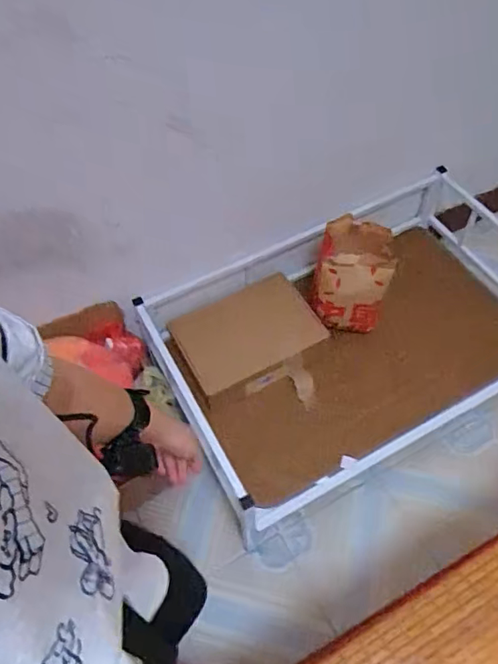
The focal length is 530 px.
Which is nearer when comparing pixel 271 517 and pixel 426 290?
pixel 271 517

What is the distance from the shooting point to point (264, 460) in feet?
4.354

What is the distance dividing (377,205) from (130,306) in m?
0.662

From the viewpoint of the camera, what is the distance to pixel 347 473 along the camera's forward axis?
119.4 centimetres

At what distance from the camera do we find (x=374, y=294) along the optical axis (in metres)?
1.222

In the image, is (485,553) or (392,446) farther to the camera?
(392,446)

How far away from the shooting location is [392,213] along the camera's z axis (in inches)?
56.14

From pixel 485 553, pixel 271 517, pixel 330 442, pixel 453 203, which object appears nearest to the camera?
pixel 485 553

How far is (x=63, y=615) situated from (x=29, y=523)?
63mm

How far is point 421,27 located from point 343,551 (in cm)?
115.7

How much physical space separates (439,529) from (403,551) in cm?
10.5

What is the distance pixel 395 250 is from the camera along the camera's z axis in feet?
4.578

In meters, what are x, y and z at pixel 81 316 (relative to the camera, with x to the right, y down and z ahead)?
(-0.386, -0.036, 1.216)

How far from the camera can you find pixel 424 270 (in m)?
1.401

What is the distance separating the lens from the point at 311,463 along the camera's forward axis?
1316mm

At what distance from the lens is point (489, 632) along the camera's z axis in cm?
75.1

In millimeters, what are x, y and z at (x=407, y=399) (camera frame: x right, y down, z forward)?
(401, 171, 1340)

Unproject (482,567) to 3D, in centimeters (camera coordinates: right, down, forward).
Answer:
(35.8, 36.2, 81.1)

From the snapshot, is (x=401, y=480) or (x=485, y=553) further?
(x=401, y=480)

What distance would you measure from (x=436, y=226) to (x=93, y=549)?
138.7 centimetres

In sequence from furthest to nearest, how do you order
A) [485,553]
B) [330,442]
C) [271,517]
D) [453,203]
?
[453,203] → [330,442] → [271,517] → [485,553]

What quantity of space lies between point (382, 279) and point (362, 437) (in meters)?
0.395

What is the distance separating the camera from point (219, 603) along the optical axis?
119.7 cm
